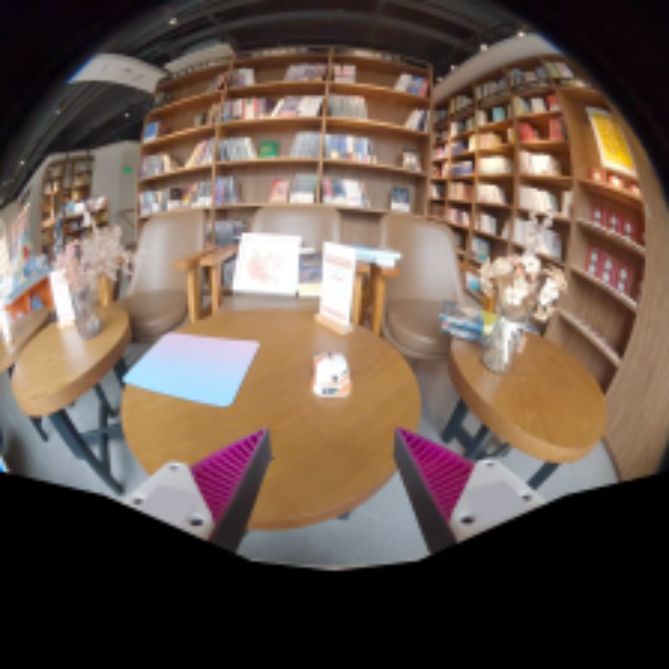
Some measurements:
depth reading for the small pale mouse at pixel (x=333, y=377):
439 millimeters
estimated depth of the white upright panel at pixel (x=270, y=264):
1120 millimeters
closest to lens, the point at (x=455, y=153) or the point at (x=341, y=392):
The point at (x=341, y=392)
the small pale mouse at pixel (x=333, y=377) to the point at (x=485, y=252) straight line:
3060 millimeters
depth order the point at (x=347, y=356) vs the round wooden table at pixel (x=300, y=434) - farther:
The point at (x=347, y=356)
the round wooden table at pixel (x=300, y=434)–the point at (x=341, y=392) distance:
109 millimeters
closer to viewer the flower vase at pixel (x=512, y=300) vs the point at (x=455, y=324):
The flower vase at pixel (x=512, y=300)
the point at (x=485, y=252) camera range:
2666 millimeters
